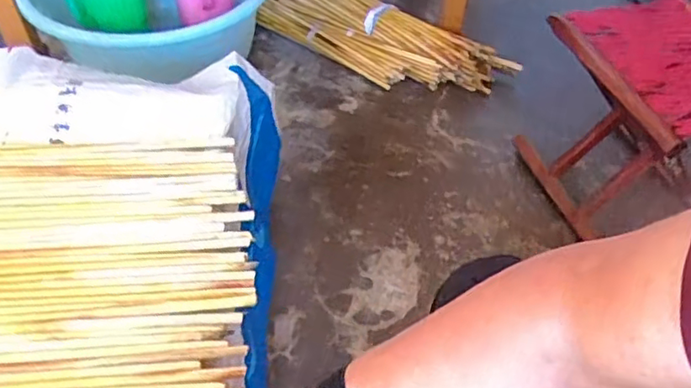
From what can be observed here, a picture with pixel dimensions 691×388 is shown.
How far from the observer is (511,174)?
107.5 centimetres

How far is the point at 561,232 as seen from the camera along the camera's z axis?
38.64 inches

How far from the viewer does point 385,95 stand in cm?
126.6

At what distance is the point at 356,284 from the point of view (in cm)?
96.3

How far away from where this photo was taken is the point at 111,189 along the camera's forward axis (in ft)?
2.200

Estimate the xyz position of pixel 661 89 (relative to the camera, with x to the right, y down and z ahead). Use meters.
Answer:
(0.447, -0.148, 0.804)

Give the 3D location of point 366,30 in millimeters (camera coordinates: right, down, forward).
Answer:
(48, -368, 1331)

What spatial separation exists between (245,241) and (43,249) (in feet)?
0.648

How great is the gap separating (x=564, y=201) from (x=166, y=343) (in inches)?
28.71

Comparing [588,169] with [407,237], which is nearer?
[407,237]

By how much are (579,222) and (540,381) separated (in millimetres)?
746

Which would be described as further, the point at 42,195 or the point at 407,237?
the point at 407,237

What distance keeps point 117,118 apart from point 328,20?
0.753 metres

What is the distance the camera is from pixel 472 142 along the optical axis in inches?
46.55

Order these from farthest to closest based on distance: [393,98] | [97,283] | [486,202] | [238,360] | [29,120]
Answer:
1. [393,98]
2. [486,202]
3. [29,120]
4. [97,283]
5. [238,360]

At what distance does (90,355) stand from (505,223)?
691 millimetres

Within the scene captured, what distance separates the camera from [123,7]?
1.192 meters

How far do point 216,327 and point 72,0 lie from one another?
33.80 inches

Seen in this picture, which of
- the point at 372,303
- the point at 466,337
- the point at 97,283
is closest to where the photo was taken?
the point at 466,337

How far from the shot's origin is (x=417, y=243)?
1.011m

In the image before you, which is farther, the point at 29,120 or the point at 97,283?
the point at 29,120

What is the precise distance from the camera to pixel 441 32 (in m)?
1.273

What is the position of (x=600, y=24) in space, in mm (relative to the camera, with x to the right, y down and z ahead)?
(403, -268, 906)
